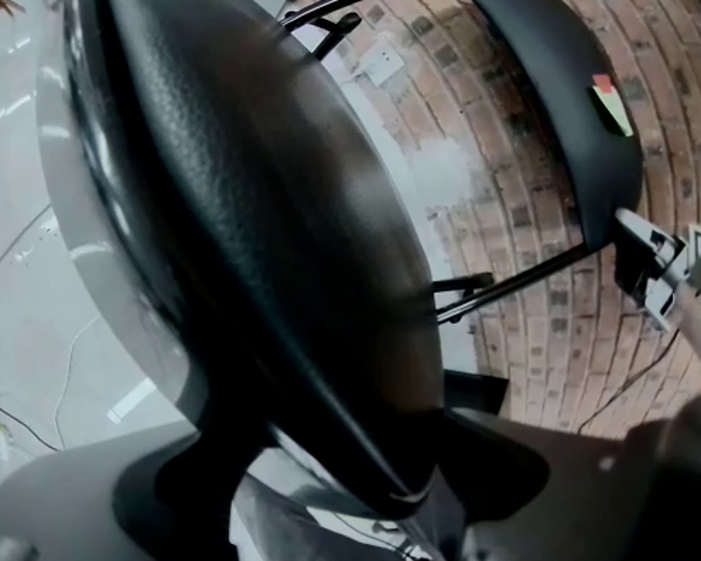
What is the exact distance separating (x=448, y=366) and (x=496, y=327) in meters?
0.27

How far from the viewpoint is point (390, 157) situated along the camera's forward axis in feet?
1.62

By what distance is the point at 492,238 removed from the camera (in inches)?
17.26

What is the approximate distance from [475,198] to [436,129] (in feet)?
0.55

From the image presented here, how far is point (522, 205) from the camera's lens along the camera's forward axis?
14.38 inches

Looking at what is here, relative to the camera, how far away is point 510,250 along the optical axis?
1.384 feet

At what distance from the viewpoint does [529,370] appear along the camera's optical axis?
49.9 centimetres

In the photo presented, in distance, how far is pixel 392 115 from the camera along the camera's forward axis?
1.428 ft

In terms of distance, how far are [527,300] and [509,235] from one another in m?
0.17

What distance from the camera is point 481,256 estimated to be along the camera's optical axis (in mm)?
476

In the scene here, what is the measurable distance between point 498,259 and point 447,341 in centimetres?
33.3

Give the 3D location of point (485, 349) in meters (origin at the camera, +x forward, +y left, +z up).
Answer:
(0.581, -0.420, -0.203)

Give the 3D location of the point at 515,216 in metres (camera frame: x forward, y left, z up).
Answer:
(0.385, -0.340, 0.140)

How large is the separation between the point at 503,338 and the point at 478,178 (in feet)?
1.39

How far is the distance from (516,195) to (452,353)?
1.726ft

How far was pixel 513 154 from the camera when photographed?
33.1 cm

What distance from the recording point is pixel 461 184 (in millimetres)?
429

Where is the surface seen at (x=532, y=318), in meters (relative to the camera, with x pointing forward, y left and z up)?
(0.445, -0.457, -0.082)
